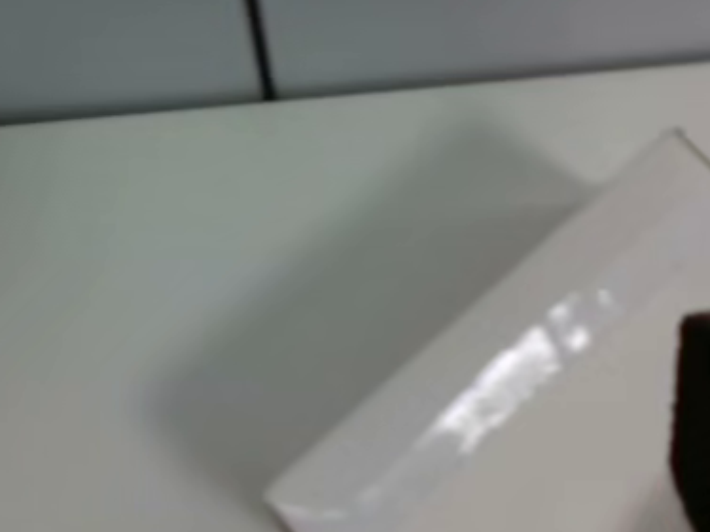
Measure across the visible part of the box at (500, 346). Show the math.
Real span ≈ 2.7 cm
Edge pixels: (468, 311), (541, 391)
Apparent span = sqrt((541 - 468)^2 + (391 - 311)^2) = 108 px
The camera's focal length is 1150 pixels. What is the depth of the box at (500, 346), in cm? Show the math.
Distance = focal length * real span / apparent span = 1150 * 2.7 / 108 = 28.8 cm
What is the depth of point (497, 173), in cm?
36.7
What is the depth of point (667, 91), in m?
0.37
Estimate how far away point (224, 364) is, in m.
0.35
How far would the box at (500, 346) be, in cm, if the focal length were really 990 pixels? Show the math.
Distance = focal length * real span / apparent span = 990 * 2.7 / 108 = 24.8 cm
